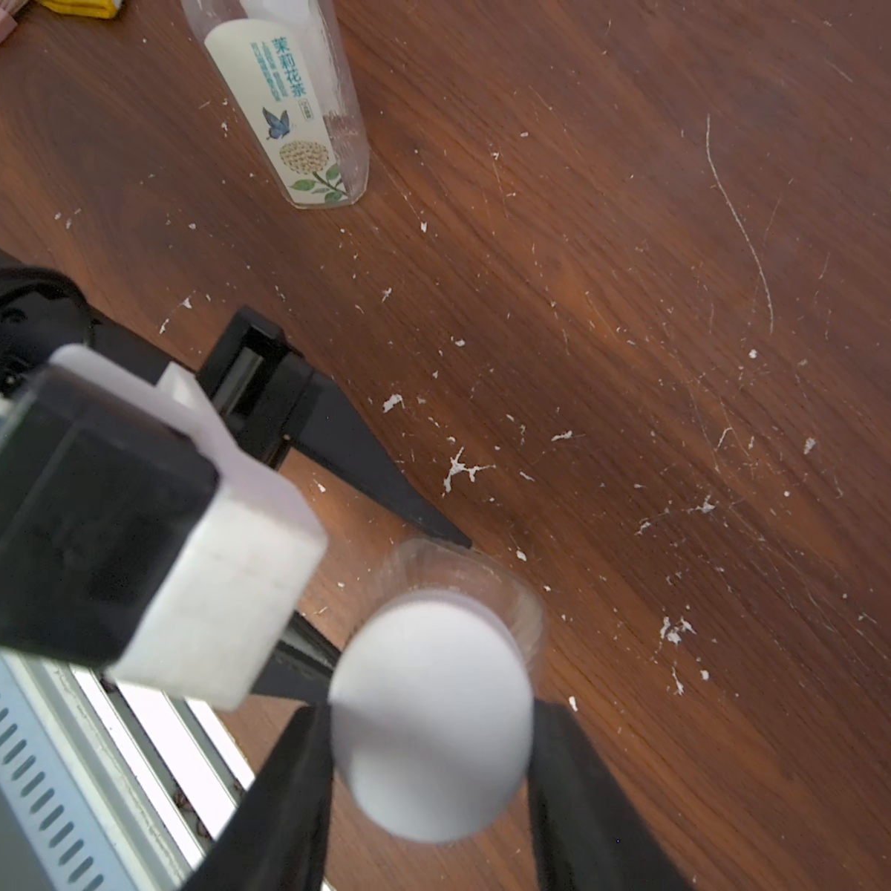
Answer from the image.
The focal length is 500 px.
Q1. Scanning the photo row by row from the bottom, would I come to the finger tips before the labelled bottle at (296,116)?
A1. yes

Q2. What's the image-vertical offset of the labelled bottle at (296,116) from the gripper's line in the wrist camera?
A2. up: 11.8cm

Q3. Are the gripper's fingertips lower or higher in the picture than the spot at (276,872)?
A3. higher

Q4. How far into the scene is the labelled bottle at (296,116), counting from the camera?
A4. roughly 26.7cm

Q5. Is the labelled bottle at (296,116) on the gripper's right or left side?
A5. left

